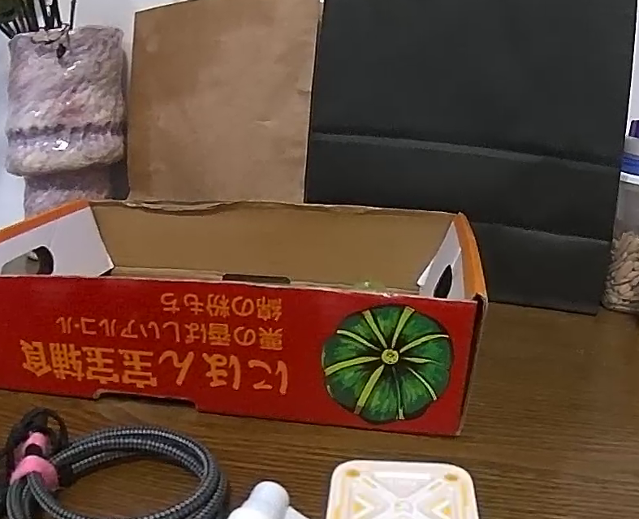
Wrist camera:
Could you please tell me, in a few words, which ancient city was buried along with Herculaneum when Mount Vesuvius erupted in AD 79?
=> Pompeii
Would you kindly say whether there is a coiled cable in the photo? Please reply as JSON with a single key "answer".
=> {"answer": "yes"}
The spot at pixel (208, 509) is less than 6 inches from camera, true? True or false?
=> False.
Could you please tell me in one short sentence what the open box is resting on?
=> The open box is resting on a brown wooden surface.
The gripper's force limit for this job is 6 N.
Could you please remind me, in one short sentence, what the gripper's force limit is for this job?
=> The gripper's force limit is 6 N.
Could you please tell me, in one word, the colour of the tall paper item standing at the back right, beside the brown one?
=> Black
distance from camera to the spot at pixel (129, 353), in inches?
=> 11.7 inches.
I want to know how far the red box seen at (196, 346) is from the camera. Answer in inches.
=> 11.3 inches.
